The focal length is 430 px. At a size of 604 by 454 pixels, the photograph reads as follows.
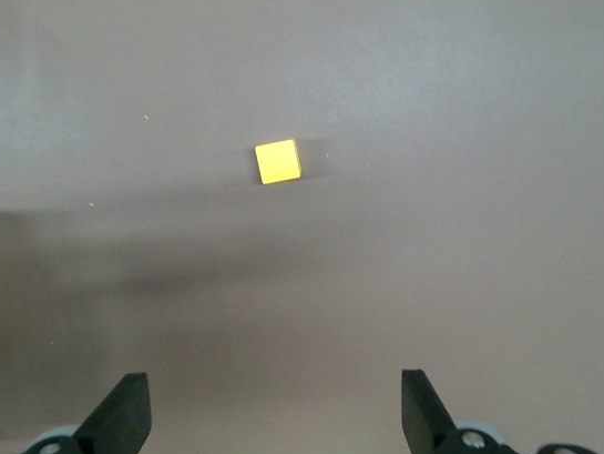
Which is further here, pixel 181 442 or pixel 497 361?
pixel 181 442

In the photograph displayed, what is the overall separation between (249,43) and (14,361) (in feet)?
2.02

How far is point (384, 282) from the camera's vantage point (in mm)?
626

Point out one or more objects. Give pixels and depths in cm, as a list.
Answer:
- block [276, 162]: 55.3 cm

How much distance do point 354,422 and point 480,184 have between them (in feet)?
1.36

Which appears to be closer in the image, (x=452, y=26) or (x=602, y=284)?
(x=452, y=26)

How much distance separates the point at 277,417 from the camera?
0.69m

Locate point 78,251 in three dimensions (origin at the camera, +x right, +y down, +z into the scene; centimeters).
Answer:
(-33.4, 3.6, 63.9)

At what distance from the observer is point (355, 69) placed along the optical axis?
56.0cm

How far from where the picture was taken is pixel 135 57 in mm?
571

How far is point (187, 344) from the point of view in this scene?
66.5 cm

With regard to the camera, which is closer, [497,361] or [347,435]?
[497,361]

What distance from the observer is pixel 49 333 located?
2.207 ft

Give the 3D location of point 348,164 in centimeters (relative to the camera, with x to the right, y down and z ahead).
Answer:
(6.4, -8.5, 59.0)

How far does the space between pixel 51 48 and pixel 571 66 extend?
2.261 ft

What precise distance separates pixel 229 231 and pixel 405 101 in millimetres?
301

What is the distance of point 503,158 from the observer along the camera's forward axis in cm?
57.7

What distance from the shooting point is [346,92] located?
0.57m
